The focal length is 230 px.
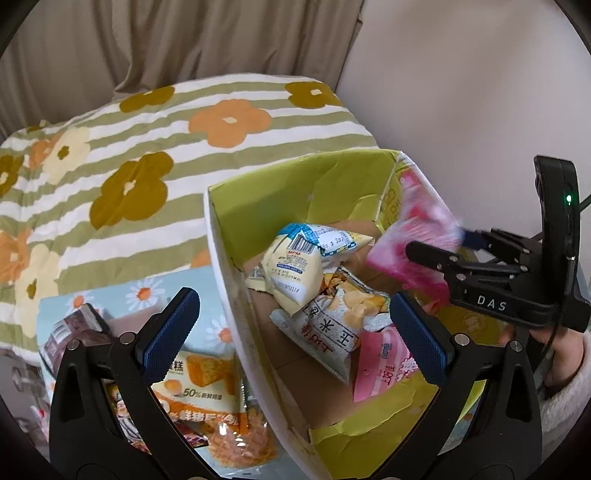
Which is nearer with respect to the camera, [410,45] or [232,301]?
[232,301]

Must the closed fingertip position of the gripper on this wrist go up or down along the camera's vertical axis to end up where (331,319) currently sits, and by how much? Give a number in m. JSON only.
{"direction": "down", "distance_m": 0.056}

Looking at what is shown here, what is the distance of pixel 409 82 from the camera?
27.05 inches

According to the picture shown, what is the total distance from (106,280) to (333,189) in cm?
50.2

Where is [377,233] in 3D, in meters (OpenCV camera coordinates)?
(0.126, 0.010, 0.336)

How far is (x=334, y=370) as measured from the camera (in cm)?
20.5

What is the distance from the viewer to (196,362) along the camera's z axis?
17.4cm

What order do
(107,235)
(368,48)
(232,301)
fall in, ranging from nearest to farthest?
(232,301) → (107,235) → (368,48)

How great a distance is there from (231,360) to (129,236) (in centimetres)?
42.4

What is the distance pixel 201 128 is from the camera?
66.2cm

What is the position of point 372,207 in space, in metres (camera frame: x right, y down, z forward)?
(0.115, -0.029, 0.332)

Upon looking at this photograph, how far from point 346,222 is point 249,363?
25.6 cm

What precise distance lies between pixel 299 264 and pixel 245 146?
21.84 inches

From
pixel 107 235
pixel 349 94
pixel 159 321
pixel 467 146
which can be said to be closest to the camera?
pixel 159 321

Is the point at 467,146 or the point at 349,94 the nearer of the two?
the point at 467,146

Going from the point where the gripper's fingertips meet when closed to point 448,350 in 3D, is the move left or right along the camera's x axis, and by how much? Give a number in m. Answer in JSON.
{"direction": "right", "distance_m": 0.052}

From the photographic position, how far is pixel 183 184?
0.55 m

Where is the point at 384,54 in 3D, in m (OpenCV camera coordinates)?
(0.391, -0.757, 0.736)

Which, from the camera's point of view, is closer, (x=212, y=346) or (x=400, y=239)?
(x=400, y=239)

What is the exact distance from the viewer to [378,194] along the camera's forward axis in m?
0.32

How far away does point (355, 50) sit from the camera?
88.0 cm

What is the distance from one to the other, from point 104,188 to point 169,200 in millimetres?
243

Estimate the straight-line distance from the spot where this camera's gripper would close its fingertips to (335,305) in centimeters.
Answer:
10.4

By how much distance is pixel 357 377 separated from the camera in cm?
21.4

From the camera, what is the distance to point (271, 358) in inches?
8.92

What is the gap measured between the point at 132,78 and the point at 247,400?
4.180 feet

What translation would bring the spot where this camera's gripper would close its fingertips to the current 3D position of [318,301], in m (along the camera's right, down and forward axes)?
(0.023, 0.041, 0.093)
